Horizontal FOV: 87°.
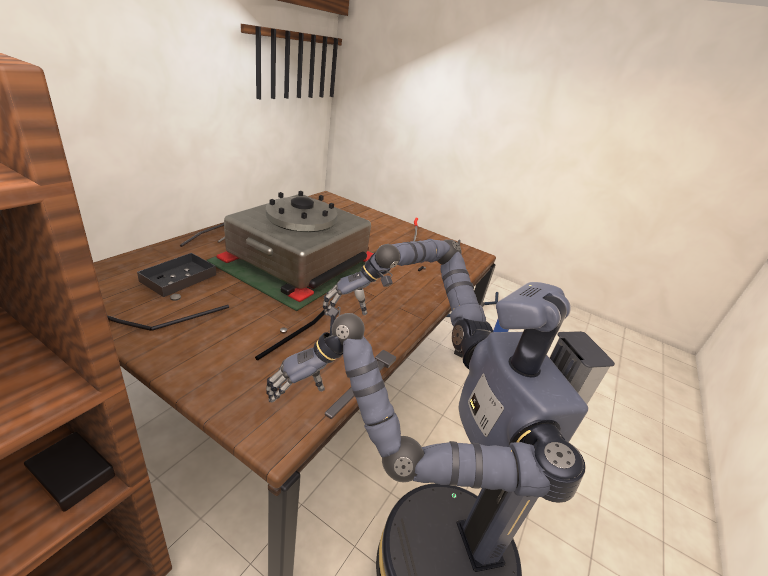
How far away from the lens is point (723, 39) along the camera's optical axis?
2.586m

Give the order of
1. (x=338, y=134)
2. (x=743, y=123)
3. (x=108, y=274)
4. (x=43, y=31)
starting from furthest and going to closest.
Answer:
(x=338, y=134) > (x=743, y=123) > (x=43, y=31) > (x=108, y=274)

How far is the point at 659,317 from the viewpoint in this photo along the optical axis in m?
3.407

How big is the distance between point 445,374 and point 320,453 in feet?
3.335

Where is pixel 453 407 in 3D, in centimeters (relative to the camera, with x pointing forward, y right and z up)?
(247.1, 42.7, -73.4)

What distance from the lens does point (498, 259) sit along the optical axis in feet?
13.027

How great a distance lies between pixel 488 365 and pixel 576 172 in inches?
111.94

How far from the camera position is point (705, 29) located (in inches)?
102.82

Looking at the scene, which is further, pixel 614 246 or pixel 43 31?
pixel 614 246

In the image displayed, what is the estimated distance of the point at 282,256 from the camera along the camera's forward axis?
1.750 metres

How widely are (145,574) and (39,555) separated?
0.615 metres

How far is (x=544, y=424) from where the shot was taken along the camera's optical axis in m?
0.910

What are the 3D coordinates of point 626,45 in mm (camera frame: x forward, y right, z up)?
(2848, 1717, 1717)

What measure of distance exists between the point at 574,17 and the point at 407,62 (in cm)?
140.5

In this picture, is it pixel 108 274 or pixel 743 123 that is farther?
pixel 743 123

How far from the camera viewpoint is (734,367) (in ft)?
8.662

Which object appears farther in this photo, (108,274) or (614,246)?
(614,246)

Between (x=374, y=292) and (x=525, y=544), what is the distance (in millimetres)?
1346

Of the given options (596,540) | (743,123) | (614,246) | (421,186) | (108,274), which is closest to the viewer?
(108,274)

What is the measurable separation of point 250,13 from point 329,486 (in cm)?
337.5

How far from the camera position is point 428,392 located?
8.350 feet

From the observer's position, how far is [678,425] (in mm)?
2642

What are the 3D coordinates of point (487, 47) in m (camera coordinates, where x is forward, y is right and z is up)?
(3.312, 0.852, 1.980)
